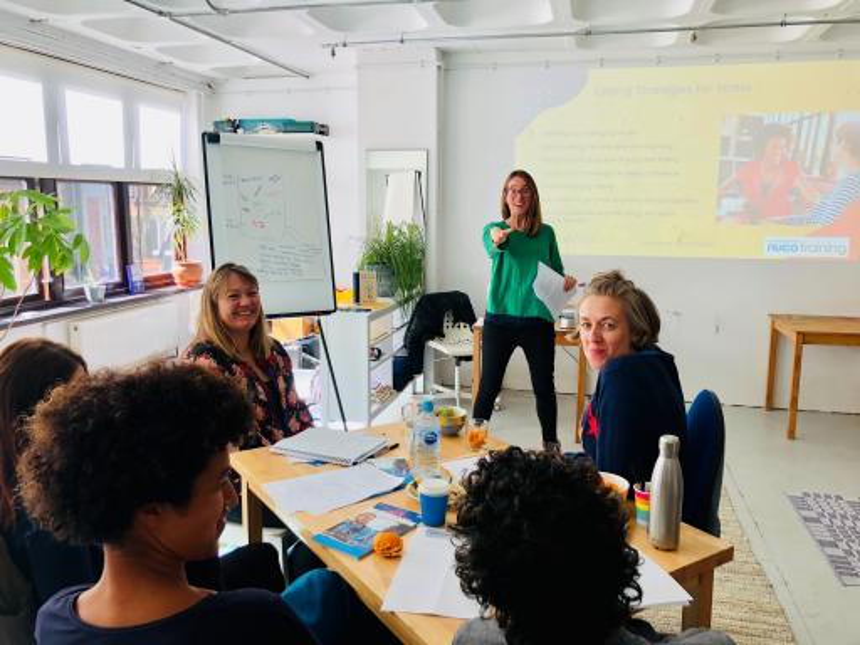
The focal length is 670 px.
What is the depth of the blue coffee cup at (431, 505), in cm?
140.2
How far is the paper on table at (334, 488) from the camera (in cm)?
160.7
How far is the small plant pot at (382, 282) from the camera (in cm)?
445.7
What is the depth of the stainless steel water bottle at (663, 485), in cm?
129.3
